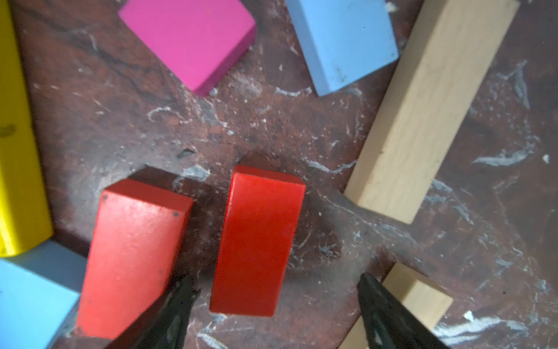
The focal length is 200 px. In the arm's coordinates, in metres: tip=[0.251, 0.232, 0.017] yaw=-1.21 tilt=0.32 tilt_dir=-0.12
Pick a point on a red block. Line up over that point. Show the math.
Red block: pixel (259, 238)
Where the gripper would land: (275, 283)
Gap right in the picture ≈ -0.008 m
Gap up in the picture ≈ 0.027 m
Picture right, in the arm's axes = (cos(yaw), sin(yaw)) = (cos(-1.21), sin(-1.21)) = (0.353, -0.936)
Picture up, in the arm's axes = (-sin(yaw), cos(yaw)) = (0.936, 0.353)
Move = gap right × picture right + gap up × picture up = -0.008 × (0.353, -0.936) + 0.027 × (0.936, 0.353) = (0.022, 0.017) m
New position = tip + move = (0.251, 0.232) + (0.022, 0.017) = (0.273, 0.249) m
Length of the move = √(0.022² + 0.017²) = 0.028 m
Lined up before moving (within 0.02 m)? 0.028 ≥ 0.02, so no
